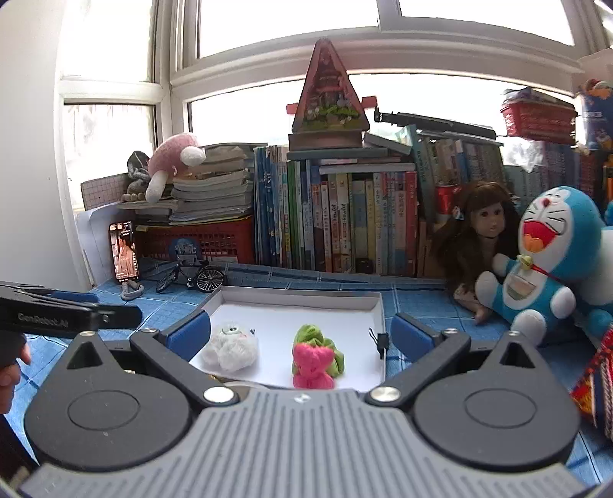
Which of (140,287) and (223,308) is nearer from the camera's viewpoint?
(223,308)

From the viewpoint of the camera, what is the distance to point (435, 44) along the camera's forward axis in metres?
0.548

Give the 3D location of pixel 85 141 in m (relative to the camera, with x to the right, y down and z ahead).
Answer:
(-0.575, -0.269, 0.554)

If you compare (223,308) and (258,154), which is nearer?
(223,308)

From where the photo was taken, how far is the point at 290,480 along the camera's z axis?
0.033 m

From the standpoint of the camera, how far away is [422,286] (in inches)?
21.41

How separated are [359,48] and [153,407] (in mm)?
815

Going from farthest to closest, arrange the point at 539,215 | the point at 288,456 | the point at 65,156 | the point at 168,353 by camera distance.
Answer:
the point at 65,156
the point at 539,215
the point at 168,353
the point at 288,456

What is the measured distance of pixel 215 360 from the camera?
0.347 meters

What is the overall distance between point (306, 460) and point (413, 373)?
0.037 meters

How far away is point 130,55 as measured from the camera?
0.637m

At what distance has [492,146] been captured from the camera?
517mm

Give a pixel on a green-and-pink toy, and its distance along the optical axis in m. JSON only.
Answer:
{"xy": [316, 354], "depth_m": 0.286}

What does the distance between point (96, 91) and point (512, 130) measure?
3.497ft

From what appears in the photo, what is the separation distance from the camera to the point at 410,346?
0.105 metres

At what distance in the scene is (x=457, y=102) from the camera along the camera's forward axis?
2.038 feet

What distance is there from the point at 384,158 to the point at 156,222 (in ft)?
1.858

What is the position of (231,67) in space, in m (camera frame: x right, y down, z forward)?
(-0.218, -0.533, 0.725)
